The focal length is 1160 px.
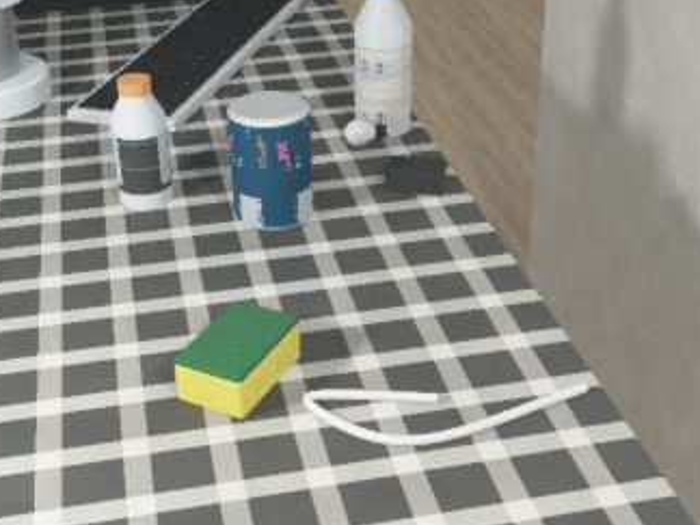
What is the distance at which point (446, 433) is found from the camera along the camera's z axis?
0.79 meters

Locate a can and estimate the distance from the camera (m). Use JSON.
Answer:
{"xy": [271, 160], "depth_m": 1.010}

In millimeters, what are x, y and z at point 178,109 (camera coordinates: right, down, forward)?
(-189, -169, 1261)

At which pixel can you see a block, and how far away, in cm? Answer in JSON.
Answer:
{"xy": [415, 176], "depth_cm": 109.8}

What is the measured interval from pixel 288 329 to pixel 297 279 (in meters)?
0.13

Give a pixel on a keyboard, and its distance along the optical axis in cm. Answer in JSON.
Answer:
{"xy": [195, 55], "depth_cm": 139.5}

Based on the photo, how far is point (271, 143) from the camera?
100.2 centimetres

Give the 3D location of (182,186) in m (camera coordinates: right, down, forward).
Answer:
(-0.165, -0.074, 1.130)

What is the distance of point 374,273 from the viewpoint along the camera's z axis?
0.98 m

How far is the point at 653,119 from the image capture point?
1480mm

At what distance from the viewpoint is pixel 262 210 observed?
3.401ft

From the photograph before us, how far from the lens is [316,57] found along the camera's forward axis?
56.19 inches

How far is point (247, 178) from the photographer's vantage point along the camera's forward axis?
1025mm

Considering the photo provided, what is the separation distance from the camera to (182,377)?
0.82 meters
